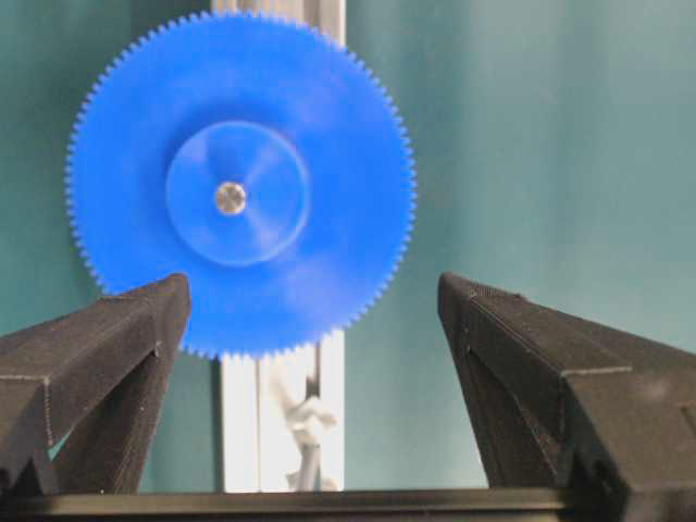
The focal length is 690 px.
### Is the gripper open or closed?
The gripper is open.

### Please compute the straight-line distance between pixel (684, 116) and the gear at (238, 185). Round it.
about 23 centimetres

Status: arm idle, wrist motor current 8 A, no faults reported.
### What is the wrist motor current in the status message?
The wrist motor current is 8 A.

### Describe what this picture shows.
A large blue toothed wheel sits on a pale metal rail against a teal surface, with two dark gripper fingers reaching in from the lower corners.

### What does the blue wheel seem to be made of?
It seems to be made of plastic.

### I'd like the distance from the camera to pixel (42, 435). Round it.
about 10 centimetres

